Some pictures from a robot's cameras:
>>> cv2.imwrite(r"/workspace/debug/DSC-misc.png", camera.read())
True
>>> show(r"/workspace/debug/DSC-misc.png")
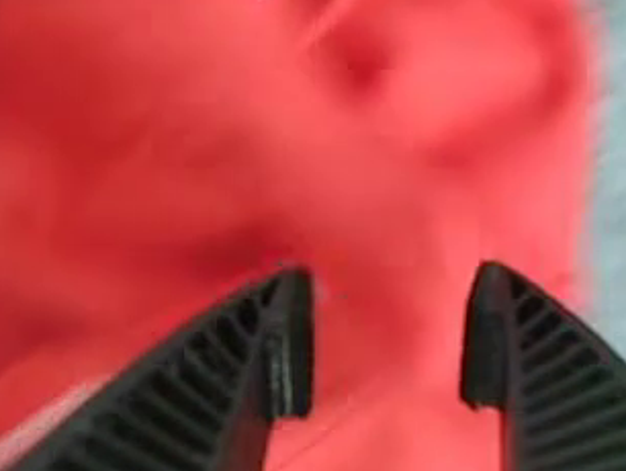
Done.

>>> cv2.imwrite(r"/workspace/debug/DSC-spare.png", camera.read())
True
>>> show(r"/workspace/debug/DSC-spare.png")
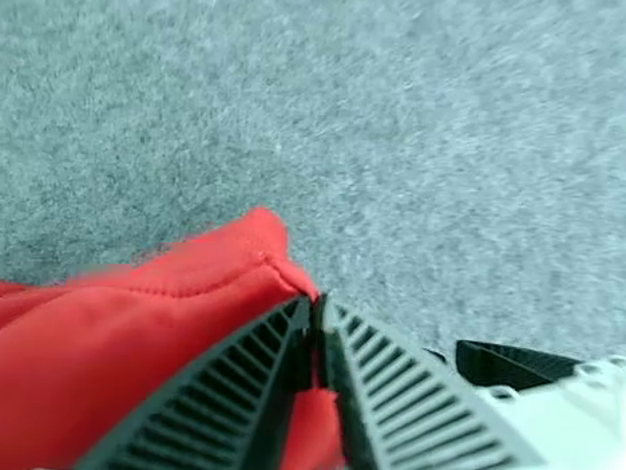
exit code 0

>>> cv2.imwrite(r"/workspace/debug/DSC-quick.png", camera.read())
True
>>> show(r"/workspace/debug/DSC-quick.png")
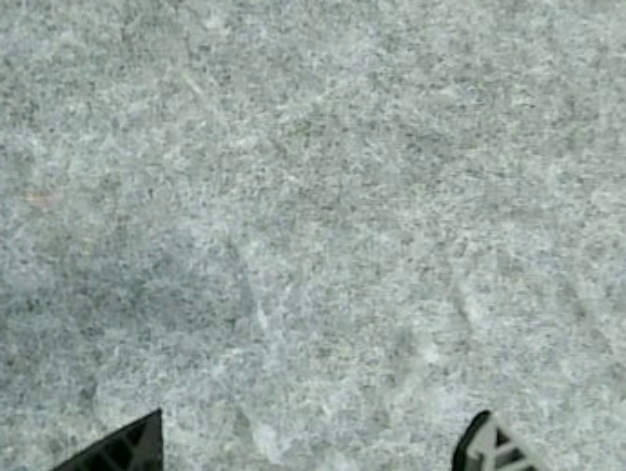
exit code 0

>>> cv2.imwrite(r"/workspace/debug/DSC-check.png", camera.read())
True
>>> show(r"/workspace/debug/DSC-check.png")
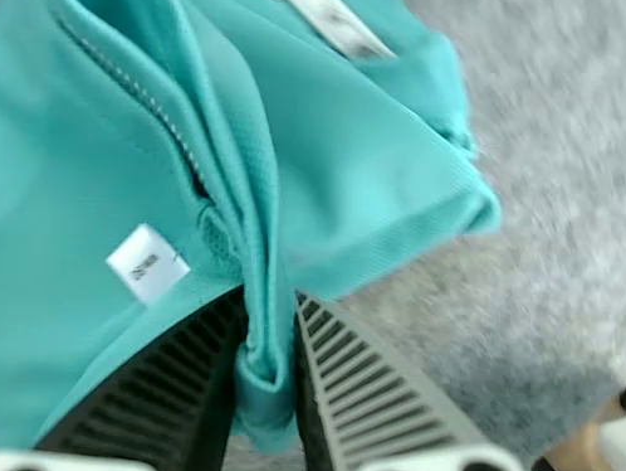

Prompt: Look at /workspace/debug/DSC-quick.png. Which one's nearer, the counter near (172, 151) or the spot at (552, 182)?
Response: counter near (172, 151)

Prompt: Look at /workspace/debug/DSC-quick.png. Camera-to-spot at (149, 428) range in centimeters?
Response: 12.4

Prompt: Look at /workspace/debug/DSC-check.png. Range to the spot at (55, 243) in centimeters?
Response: 14.6

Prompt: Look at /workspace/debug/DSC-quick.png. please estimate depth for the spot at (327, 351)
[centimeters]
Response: 16.2

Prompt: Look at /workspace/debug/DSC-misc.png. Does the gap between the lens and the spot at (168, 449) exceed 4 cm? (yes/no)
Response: yes

